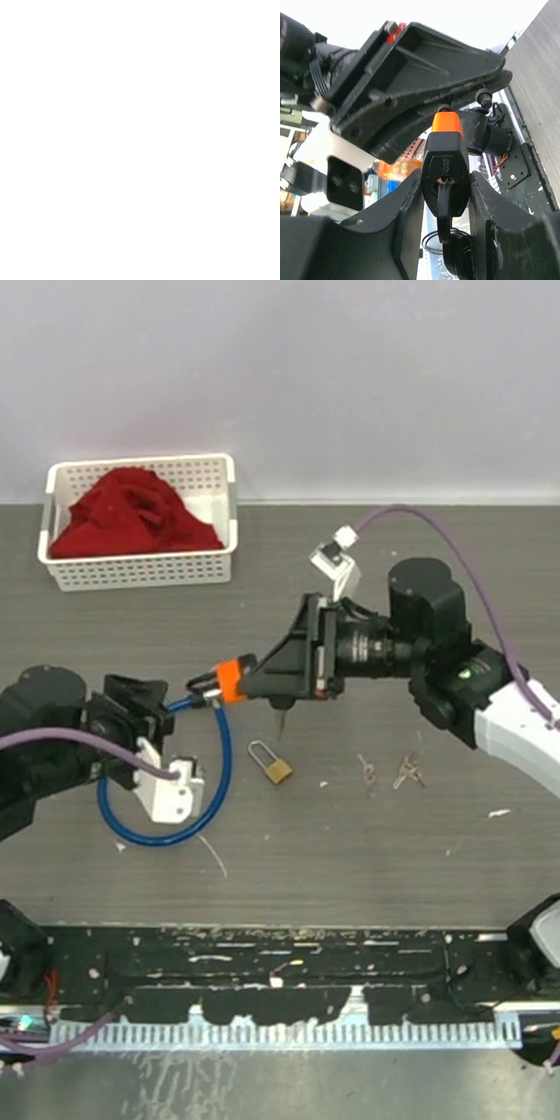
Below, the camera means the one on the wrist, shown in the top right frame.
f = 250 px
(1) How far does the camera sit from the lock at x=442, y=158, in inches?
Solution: Maybe 4.5 in.
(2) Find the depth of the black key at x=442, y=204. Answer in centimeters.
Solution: Roughly 11.2 cm from the viewpoint.
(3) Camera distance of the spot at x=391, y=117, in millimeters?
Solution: It's about 185 mm away.
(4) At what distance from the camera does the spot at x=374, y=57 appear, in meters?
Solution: That's 0.195 m.
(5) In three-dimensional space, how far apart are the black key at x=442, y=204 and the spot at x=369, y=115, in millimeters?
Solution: Just about 93 mm.
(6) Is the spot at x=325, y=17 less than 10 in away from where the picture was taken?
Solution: No
